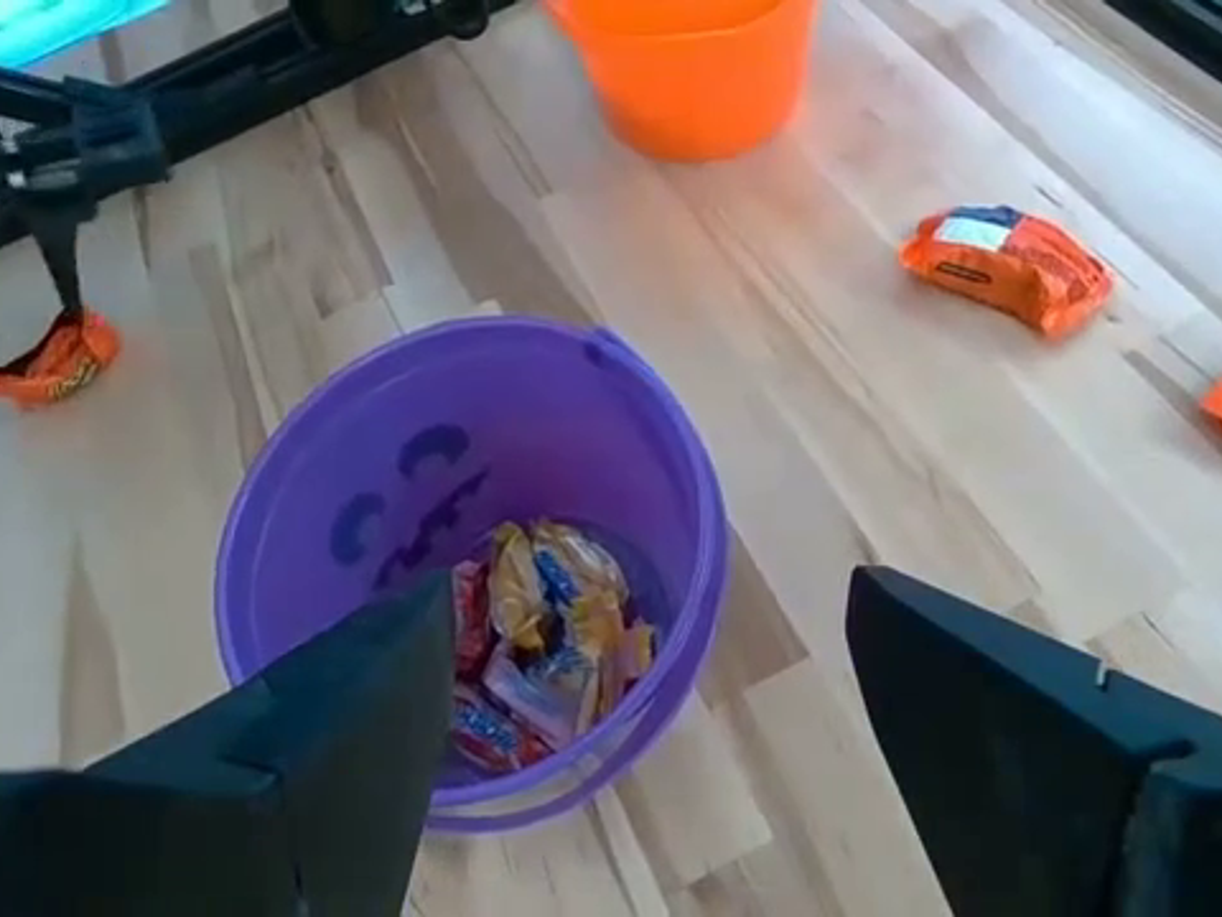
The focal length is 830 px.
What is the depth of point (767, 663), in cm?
31.4
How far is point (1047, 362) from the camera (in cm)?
34.8
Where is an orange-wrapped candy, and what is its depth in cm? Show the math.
Pixel: (989, 253)
Edges: (925, 222), (1103, 305)
Apparent span = √((1103 - 925)² + (305 - 222)²) = 196 px
True span ≈ 8.1 cm
Distance from the camera = focal length × true span / apparent span = 830 × 8.1 / 196 = 34.3 cm
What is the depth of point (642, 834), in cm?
29.4
